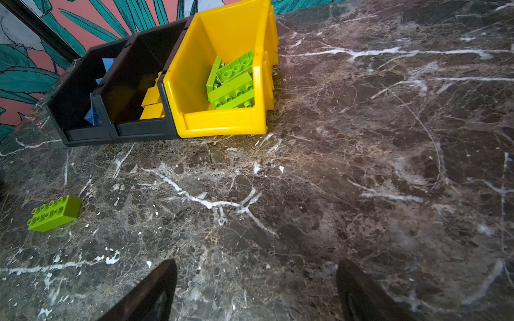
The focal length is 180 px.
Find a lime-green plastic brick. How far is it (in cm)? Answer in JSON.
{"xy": [57, 212], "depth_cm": 25.6}
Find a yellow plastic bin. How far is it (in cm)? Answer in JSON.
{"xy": [229, 30], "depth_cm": 27.9}
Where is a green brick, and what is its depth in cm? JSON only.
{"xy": [238, 86], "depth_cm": 24.4}
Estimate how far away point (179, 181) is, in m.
0.246
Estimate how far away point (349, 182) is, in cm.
18.3
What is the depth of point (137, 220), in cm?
23.6
